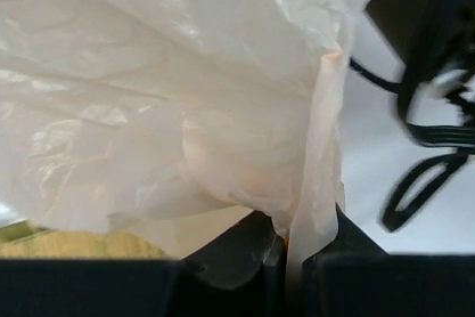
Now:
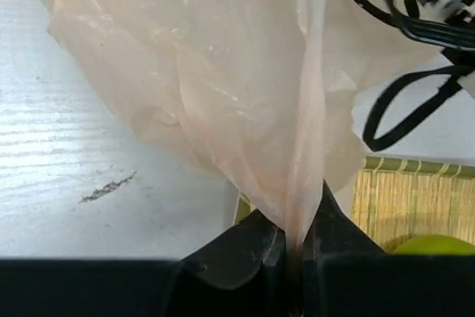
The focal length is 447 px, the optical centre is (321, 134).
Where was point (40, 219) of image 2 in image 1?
out of view
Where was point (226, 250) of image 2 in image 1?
on the gripper
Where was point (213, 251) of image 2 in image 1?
on the gripper
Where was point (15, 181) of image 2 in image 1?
out of view
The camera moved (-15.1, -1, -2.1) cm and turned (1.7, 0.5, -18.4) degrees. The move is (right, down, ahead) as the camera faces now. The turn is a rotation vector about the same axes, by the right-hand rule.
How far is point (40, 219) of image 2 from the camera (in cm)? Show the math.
In image 1: out of view, so can't triangulate
Depth by eye ≈ 22.0 cm
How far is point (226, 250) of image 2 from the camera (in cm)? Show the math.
In image 1: it moves with the camera, so can't triangulate
Depth by eye ≈ 8.4 cm
